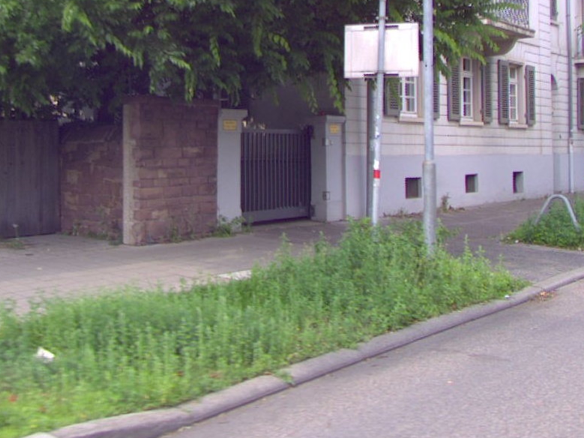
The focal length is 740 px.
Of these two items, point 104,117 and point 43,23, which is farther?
point 104,117

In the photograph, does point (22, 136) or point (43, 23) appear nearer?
point (43, 23)

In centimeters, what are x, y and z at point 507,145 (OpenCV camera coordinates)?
(572, -199, 2161)

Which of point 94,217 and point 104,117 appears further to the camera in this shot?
point 104,117

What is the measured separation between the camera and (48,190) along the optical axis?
12208 mm

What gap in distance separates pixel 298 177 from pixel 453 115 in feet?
16.9

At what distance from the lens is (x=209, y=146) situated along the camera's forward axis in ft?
39.4

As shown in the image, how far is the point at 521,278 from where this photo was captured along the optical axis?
31.1 feet

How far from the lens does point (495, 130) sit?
2091 cm

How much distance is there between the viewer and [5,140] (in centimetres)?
1148

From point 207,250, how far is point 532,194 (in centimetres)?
1469

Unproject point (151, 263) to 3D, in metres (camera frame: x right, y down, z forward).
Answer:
(-1.78, 0.56, 9.37)

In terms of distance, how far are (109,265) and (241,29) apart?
3591 millimetres

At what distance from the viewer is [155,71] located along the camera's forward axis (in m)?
8.92

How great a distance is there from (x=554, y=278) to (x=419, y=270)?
7.00ft

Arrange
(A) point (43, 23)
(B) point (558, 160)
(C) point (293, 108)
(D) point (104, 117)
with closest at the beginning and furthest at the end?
(A) point (43, 23), (D) point (104, 117), (C) point (293, 108), (B) point (558, 160)

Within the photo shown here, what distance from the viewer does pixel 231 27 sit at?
9769 millimetres

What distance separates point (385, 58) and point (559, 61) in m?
17.6

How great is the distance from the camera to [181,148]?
11.5 m

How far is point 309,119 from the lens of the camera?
14.9 meters

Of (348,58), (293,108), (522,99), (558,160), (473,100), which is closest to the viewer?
(348,58)

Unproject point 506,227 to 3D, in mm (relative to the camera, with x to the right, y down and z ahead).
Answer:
(3931, 107, 15120)

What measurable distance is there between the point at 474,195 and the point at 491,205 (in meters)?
0.99
